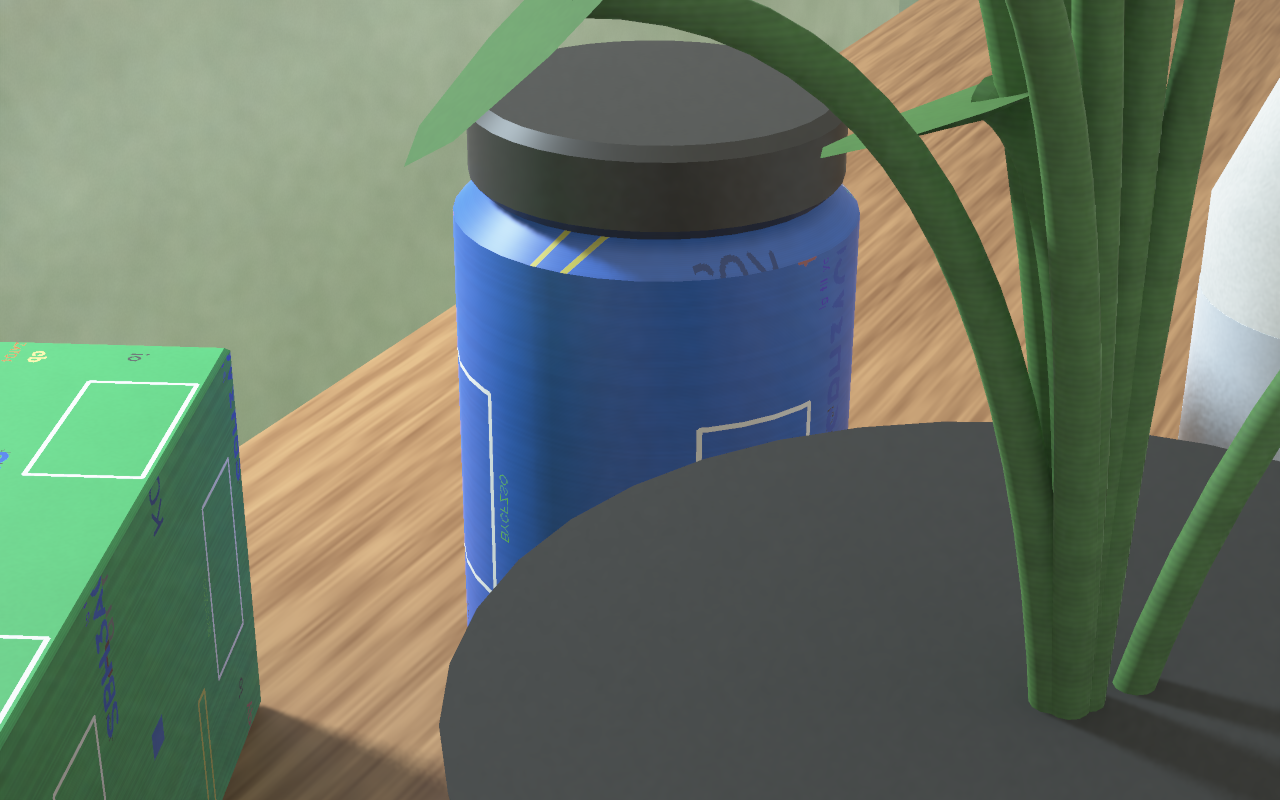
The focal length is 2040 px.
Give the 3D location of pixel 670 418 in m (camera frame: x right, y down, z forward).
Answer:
(0.005, 0.003, 0.320)

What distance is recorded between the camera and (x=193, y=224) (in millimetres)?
810

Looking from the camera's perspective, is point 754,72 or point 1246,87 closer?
point 754,72

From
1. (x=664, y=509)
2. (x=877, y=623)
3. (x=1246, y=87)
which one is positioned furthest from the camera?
(x=1246, y=87)

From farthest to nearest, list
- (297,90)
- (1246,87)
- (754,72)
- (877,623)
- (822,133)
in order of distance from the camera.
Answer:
(297,90) > (1246,87) > (754,72) > (822,133) > (877,623)

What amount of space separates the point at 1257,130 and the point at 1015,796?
0.175 m

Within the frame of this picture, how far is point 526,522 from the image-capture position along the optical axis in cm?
33.6

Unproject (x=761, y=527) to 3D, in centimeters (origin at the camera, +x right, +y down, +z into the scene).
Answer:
(1.3, 1.4, 22.2)

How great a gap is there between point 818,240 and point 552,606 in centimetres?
12.9

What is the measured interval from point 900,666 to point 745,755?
0.85 inches

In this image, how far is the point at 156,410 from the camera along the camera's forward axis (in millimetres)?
327

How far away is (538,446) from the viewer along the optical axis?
328mm

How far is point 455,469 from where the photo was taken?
1.536 feet

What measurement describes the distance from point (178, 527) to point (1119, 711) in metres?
0.175

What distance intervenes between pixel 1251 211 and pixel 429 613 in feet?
0.596

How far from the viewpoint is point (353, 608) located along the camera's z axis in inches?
16.25

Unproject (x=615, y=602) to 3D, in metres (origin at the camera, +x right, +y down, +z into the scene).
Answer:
(-0.002, 0.021, 0.208)

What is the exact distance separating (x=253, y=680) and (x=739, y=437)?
0.362 feet

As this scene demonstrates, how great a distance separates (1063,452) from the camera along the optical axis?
176 mm

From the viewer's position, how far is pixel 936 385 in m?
0.511

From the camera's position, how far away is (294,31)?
0.844 m

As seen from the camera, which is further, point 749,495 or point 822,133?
point 822,133
